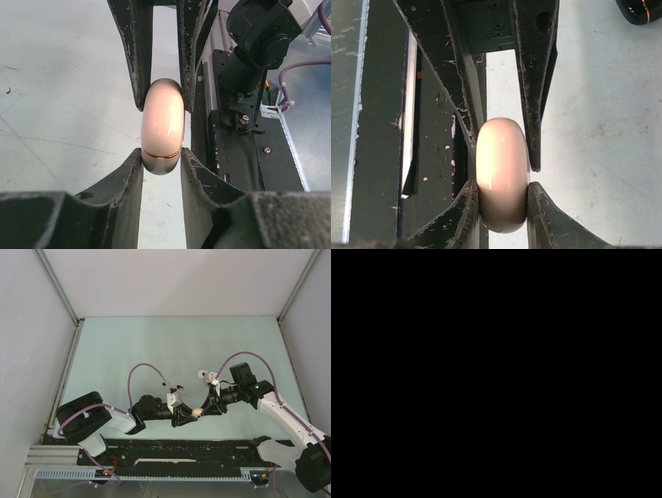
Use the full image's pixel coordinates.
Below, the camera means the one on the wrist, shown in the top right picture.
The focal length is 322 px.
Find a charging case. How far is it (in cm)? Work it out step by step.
Location: (503, 172)
Endpoints: (502, 117), (502, 232)
Span in the image = 232 − 117 = 115 px
Real span ≈ 5.1 cm
Distance = focal length × real span / span in the image = 322 × 5.1 / 115 = 14.3 cm
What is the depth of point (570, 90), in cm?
30.1
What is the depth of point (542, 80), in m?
0.15
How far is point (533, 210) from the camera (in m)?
0.11
